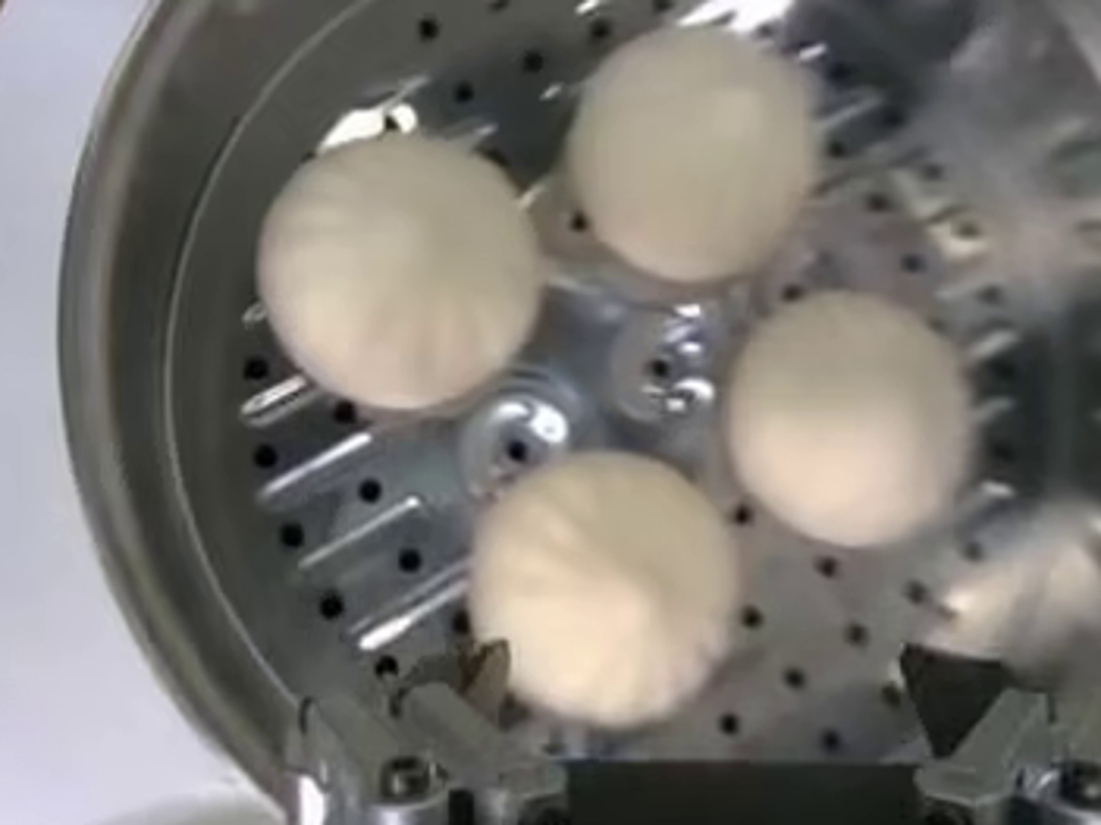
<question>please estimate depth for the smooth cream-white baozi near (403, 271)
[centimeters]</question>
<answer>It's roughly 25.6 centimeters from the lens.</answer>
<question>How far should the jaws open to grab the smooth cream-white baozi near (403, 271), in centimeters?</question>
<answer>Somewhere near 7.1 centimeters.</answer>
